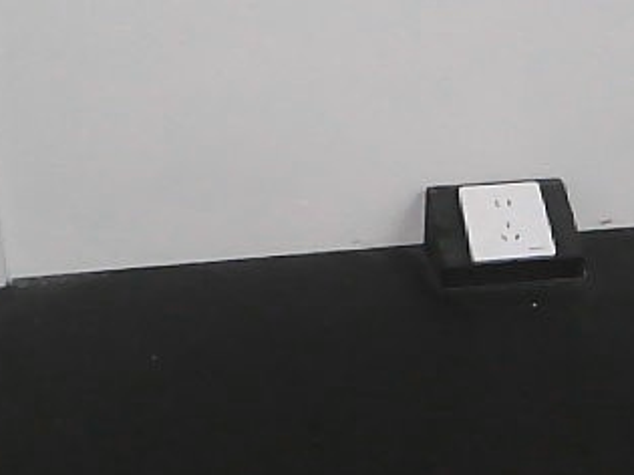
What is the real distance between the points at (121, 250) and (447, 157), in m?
0.34
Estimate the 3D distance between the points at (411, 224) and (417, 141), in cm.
9.3
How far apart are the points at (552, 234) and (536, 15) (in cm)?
21.8
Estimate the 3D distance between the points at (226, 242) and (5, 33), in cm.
29.3
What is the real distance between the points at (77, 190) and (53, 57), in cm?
13.7
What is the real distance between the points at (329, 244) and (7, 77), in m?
0.35
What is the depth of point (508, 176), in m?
1.03
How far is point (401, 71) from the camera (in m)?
0.97
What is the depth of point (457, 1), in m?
0.95
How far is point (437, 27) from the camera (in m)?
0.96
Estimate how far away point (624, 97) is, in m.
1.02
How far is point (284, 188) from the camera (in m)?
1.01
